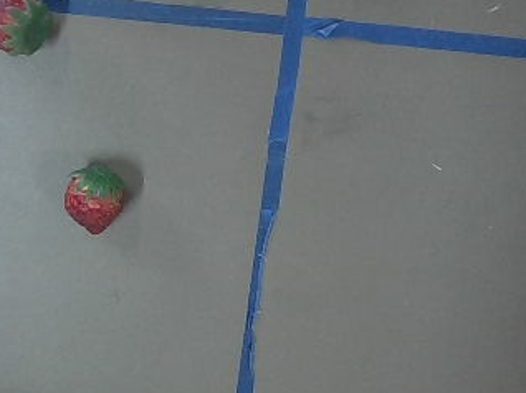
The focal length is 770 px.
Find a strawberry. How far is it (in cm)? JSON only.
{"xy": [96, 189], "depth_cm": 39.1}
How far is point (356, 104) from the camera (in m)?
0.407
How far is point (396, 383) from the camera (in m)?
0.450
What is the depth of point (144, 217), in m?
0.422
